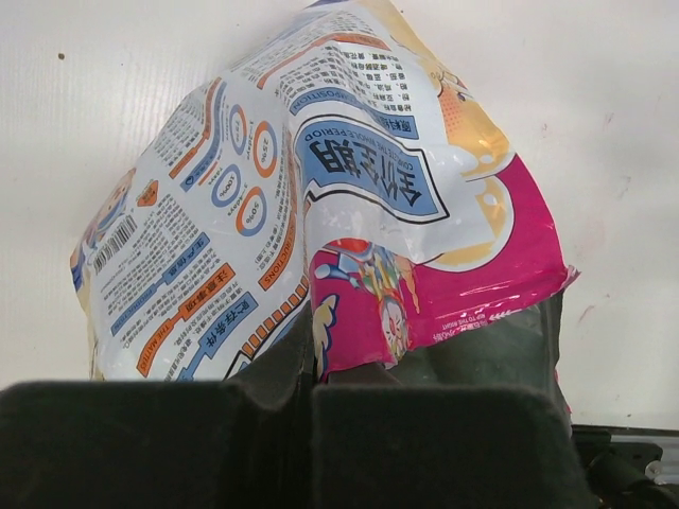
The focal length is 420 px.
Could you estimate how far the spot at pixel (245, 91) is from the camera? I'd estimate 20.5 cm.
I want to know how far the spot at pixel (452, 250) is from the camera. It's about 16.1 cm away.
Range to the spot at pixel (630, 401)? Looks like 57.0 cm.
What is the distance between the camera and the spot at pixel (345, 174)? Around 13.7 cm.
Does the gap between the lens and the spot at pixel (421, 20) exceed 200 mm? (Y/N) Y
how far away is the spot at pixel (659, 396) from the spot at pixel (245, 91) Looks like 67.8 cm.
